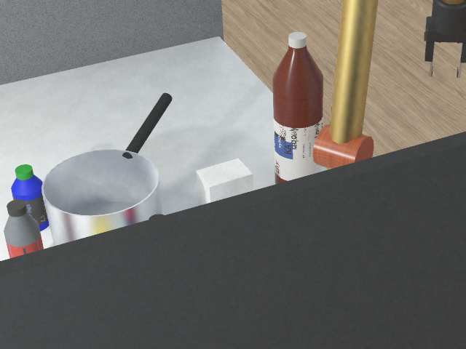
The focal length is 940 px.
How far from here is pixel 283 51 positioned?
4.200 meters

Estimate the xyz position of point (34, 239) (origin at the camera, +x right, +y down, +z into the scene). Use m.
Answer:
(-0.318, 0.104, 1.503)

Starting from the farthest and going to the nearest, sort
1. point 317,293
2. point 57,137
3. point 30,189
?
point 57,137 → point 30,189 → point 317,293

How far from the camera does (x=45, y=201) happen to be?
1563mm

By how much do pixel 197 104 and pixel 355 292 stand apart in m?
1.116

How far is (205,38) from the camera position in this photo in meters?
2.287

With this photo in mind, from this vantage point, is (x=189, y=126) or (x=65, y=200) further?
(x=189, y=126)

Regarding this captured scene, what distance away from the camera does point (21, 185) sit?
5.347ft

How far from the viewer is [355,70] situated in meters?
1.455

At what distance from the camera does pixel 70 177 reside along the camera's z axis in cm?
167.7

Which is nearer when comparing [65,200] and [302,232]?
[302,232]

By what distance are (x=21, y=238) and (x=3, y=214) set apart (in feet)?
0.837

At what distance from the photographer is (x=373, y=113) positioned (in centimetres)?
372.9

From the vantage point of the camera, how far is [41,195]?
1649 mm

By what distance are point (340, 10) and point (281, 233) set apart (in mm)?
3778

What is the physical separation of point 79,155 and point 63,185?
5.9cm

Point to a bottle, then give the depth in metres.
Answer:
(296, 111), 1.616 metres

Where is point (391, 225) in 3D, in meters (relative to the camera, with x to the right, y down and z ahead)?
(0.158, 0.050, 0.935)
